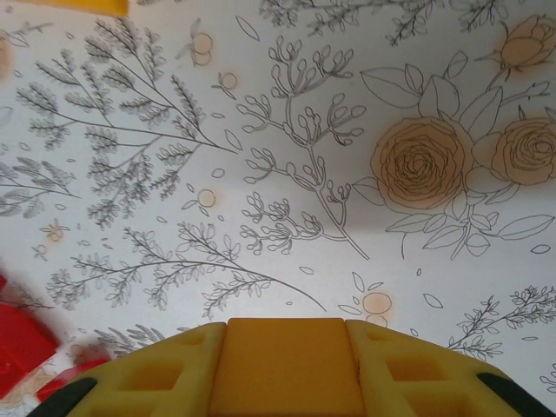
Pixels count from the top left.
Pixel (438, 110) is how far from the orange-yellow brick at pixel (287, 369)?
Roughly 4.5 inches in a straight line.
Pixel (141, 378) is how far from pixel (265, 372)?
Roughly 1.0 inches in a straight line.
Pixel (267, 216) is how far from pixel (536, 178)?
Roughly 4.4 inches in a straight line.
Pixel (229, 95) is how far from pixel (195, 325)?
Roughly 4.7 inches in a straight line.
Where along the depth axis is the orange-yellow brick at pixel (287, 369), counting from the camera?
Depth: 3.0 inches.
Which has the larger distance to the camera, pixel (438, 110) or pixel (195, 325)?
The more distant is pixel (195, 325).
